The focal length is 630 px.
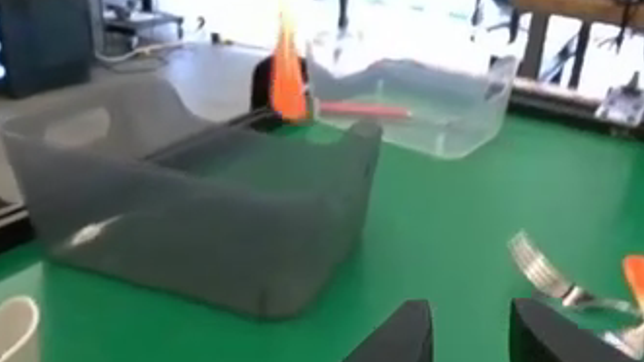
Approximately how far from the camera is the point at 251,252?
0.337m

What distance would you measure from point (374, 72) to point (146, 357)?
0.402 metres

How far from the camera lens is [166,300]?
0.375 metres

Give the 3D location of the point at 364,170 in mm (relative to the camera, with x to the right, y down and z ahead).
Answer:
(28, -6, 391)

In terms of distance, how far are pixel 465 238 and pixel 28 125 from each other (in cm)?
29.4

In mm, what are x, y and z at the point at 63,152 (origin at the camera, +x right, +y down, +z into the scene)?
(-139, -15, 369)

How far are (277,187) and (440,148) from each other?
19.1 centimetres

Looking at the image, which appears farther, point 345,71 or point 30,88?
point 30,88

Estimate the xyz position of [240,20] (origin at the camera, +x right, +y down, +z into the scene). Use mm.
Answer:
(-506, -1034, 4267)

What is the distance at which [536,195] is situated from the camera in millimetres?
522

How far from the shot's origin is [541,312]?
94mm

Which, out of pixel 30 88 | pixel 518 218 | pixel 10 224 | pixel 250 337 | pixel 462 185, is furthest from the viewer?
pixel 30 88

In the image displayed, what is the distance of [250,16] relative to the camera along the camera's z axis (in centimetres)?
430.0

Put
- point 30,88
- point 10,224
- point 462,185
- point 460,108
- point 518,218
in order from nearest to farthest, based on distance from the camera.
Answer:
point 10,224
point 518,218
point 462,185
point 460,108
point 30,88

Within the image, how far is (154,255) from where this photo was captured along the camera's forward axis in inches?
14.70

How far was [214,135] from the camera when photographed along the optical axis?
48.5 centimetres

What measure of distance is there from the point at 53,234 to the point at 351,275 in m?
0.180

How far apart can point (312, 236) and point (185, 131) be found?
18.6 centimetres

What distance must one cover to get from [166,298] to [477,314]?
0.599 ft

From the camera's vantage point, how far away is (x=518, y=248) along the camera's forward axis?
17.13 inches

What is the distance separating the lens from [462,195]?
1.695 feet

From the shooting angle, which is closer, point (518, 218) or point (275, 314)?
point (275, 314)
